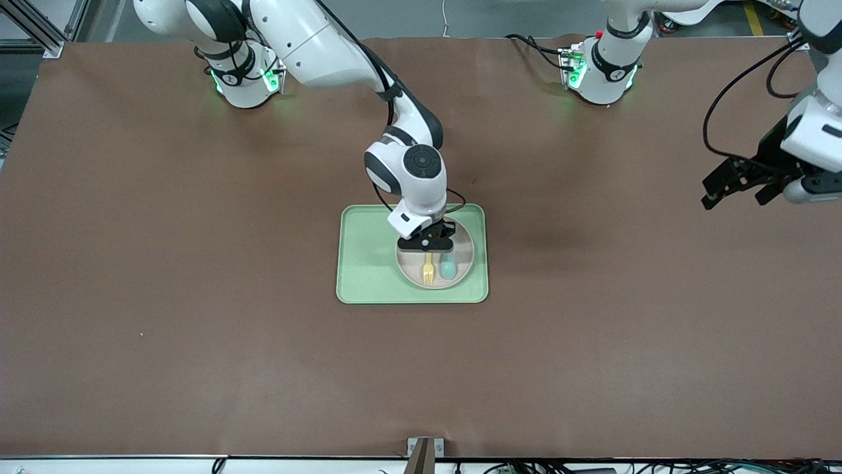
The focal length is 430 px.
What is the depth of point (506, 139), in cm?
125.2
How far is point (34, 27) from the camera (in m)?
1.325
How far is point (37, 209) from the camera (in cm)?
119.6
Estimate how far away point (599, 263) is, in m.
1.116
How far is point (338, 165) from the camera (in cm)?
123.2
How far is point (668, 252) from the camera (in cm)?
112.5
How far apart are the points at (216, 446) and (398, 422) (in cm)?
41.3
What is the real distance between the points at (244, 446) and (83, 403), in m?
0.402
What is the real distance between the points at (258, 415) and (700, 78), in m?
1.555
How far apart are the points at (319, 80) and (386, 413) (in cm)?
72.4
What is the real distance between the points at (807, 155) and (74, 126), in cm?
168.7
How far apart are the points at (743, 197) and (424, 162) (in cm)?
95.2
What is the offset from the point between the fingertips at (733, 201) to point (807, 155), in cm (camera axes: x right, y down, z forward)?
-5.6, -3.7, -19.6
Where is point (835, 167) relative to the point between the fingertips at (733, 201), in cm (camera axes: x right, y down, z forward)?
-3.1, -2.2, -20.4
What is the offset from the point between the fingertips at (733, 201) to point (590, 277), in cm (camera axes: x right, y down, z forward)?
-6.8, 15.9, 41.0
